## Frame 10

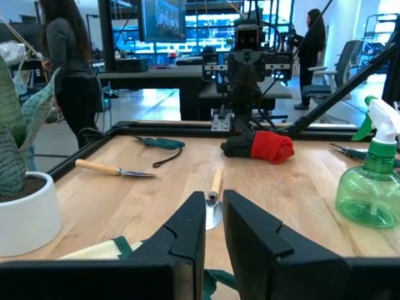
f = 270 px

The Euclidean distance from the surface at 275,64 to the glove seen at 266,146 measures 17.2 centimetres.
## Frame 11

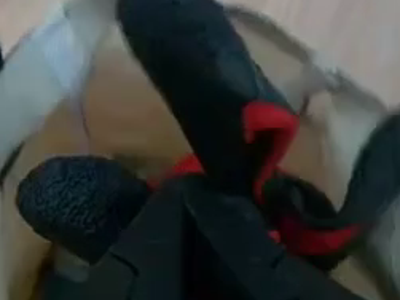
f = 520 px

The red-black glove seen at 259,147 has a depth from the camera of 10.3 centimetres.
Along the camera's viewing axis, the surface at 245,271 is 7.1 centimetres out.
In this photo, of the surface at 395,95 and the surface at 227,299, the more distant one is the surface at 395,95.
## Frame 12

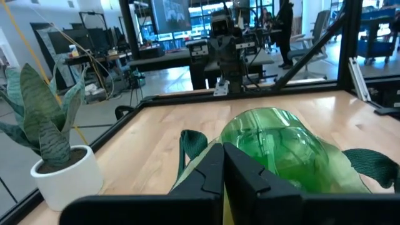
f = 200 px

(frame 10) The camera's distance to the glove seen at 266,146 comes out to 58.7 centimetres.
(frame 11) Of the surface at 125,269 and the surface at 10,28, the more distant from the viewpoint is the surface at 10,28.
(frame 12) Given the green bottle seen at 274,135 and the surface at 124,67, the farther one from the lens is the surface at 124,67.
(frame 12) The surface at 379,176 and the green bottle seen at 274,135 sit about 8.1 centimetres from each other.
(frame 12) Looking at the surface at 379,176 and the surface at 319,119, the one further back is the surface at 319,119.
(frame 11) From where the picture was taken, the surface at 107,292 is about 6.4 centimetres away.
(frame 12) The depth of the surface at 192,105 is 74.2 centimetres.
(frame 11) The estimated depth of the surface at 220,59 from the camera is 10.1 centimetres.
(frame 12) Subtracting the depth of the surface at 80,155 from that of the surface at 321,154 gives -23.1 centimetres.
